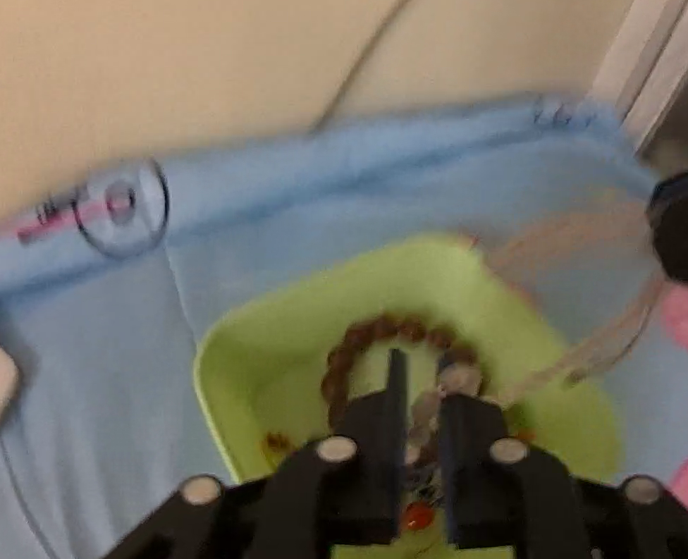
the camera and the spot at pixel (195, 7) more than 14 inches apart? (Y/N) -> N
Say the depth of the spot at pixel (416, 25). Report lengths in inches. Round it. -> 12 inches
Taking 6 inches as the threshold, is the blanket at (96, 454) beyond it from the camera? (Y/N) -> Y
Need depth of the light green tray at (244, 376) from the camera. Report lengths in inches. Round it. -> 9 inches
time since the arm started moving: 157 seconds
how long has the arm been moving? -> 157 seconds
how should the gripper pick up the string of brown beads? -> gently, without yanking the string
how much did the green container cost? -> i can't tell its price from the photo.
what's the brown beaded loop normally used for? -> wearing as jewelry
